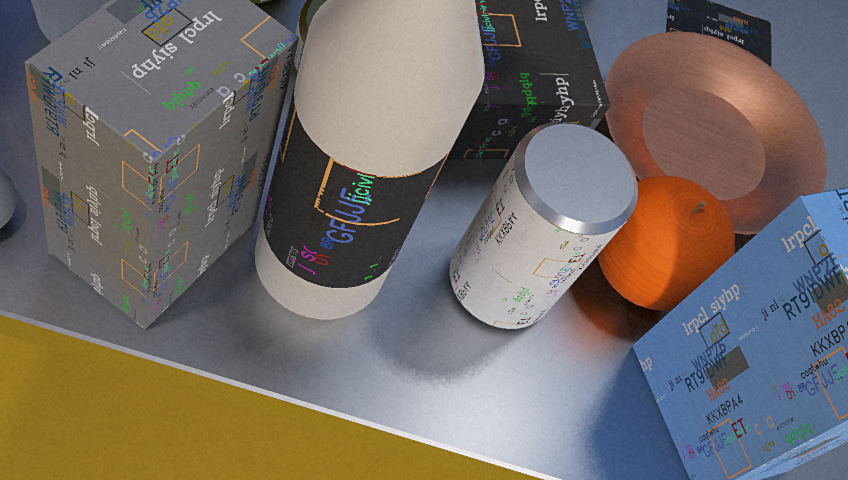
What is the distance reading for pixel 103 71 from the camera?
15.75 inches

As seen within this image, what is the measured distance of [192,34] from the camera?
0.420 meters

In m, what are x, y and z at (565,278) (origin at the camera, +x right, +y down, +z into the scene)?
(0.075, 0.020, 0.526)

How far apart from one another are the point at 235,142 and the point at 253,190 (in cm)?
7.7

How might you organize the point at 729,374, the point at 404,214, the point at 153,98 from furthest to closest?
the point at 729,374, the point at 404,214, the point at 153,98

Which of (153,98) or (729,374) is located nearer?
(153,98)

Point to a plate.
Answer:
[715,124]

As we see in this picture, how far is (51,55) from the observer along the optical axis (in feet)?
1.303

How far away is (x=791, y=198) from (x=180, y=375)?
0.413 m

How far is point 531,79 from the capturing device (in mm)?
600

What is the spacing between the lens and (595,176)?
1.623 feet

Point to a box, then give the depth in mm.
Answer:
[156, 140], 391 mm

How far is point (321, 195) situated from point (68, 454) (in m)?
1.072

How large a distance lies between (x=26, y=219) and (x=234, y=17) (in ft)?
0.622

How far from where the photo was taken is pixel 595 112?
611 mm

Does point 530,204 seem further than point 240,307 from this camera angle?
No

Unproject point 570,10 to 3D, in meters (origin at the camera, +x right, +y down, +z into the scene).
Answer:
(0.094, -0.146, 0.637)

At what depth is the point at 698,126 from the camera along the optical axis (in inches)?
27.34

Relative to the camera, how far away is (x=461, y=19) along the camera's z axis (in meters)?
0.378
